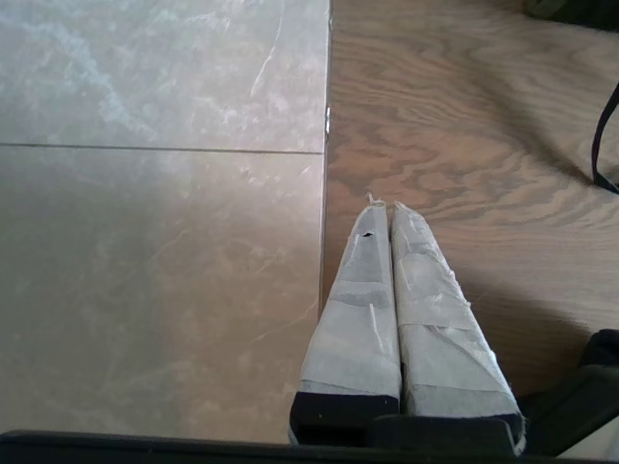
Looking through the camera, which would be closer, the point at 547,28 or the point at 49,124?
the point at 547,28

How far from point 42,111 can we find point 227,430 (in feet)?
1.690

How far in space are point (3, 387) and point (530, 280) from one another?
0.773 m

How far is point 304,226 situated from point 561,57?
414 mm

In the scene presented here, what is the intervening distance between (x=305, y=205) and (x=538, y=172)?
0.317 metres

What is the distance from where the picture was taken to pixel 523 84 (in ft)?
1.748

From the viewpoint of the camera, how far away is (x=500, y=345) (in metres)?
0.545

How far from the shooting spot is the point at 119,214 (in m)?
0.601

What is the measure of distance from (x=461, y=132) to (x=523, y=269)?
0.670ft

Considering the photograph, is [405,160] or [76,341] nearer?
[405,160]

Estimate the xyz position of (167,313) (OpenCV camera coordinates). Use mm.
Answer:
(-195, 113, 594)

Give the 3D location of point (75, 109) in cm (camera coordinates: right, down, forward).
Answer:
(-32.2, -17.0, 60.8)

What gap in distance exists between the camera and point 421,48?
549 mm

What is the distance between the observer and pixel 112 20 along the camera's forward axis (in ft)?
1.966

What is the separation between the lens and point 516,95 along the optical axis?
0.534 metres

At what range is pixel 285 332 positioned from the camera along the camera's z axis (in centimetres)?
57.3

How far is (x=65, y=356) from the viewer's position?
0.625 m

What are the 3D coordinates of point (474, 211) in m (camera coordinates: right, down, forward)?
(0.225, -0.029, 0.546)

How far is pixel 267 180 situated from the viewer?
1.885 feet

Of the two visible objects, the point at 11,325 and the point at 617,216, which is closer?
the point at 617,216

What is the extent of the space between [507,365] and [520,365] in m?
0.018
